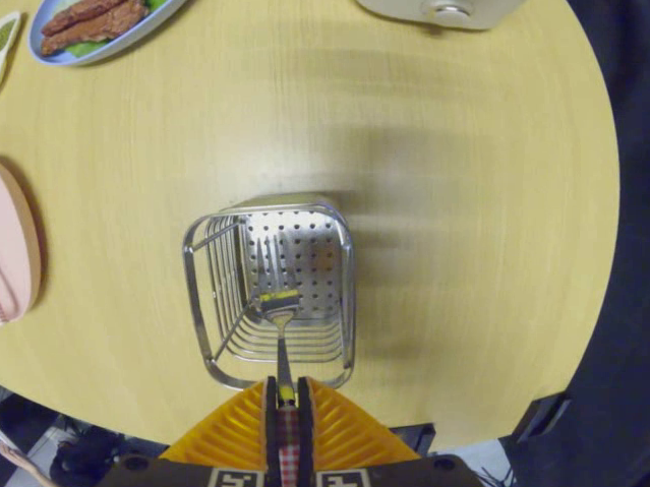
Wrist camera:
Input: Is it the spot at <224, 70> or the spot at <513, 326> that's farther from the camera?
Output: The spot at <513, 326>.
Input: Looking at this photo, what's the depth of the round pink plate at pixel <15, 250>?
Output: Approximately 9.3 in.
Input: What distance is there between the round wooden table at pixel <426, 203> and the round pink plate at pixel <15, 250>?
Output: Approximately 16.3 in.
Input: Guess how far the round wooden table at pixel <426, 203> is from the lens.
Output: Approximately 9.2 in.
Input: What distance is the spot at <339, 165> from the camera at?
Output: Approximately 8.9 in.
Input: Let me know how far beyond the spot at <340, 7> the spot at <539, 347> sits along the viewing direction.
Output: Approximately 3.0 in.
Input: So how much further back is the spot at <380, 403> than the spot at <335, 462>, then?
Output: Approximately 8.1 in.
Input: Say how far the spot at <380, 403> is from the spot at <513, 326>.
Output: Approximately 5.9 in.
